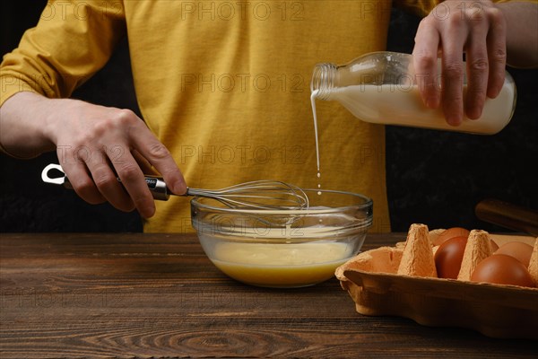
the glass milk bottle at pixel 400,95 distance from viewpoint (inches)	40.5
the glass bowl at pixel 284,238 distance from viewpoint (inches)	38.3
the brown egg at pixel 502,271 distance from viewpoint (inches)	32.8
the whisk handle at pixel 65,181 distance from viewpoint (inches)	43.3
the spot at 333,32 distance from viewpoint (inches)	53.3
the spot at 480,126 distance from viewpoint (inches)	42.0
